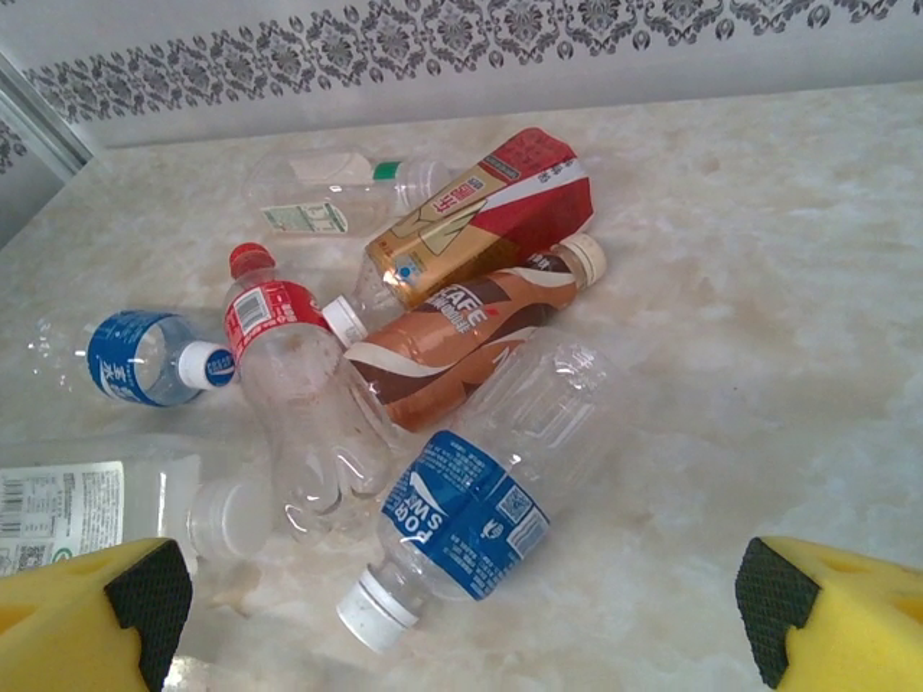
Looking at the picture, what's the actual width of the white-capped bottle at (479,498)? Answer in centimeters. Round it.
About 6 centimeters
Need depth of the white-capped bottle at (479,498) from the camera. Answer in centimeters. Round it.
About 24 centimeters
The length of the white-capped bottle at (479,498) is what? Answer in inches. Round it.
About 7 inches
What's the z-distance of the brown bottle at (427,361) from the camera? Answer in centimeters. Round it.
About 29 centimeters
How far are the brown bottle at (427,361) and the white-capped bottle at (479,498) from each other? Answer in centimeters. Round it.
About 8 centimeters
